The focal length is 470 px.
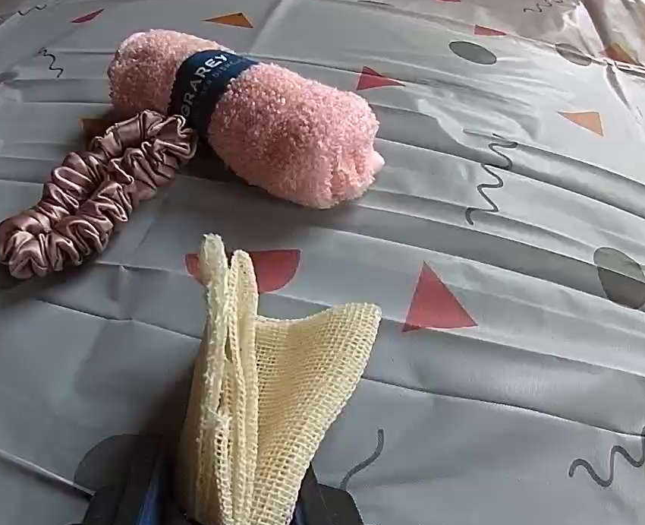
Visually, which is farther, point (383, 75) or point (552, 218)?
point (383, 75)

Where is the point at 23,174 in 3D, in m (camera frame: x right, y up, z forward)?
(-0.133, 0.045, 0.180)

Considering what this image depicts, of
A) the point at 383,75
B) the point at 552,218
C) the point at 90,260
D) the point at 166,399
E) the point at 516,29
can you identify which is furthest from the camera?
the point at 516,29

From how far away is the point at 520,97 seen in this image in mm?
239

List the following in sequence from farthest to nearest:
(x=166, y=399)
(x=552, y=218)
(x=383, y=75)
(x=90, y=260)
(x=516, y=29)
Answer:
(x=516, y=29)
(x=383, y=75)
(x=552, y=218)
(x=90, y=260)
(x=166, y=399)

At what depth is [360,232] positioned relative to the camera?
0.168 m

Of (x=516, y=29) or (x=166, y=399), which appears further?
(x=516, y=29)

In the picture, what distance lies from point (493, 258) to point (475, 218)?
0.019 m

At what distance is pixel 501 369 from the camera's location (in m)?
0.140

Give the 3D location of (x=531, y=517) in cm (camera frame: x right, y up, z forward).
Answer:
(6.5, -6.9, 11.2)

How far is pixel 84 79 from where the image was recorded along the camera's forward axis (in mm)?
231

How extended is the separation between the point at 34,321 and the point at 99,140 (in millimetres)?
75

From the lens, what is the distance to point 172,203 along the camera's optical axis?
0.562 ft

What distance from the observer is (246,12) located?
0.287m

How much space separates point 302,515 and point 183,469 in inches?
1.15

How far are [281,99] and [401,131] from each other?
0.070m

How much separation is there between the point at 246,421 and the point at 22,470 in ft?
0.246

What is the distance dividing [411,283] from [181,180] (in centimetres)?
9.7

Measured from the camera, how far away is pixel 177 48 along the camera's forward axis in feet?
0.587

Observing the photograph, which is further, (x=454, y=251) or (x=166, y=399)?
(x=454, y=251)

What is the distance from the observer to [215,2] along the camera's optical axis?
0.301m

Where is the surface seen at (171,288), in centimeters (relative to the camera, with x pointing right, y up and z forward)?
(-5.0, -0.8, 14.8)

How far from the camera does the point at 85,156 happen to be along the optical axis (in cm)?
16.4
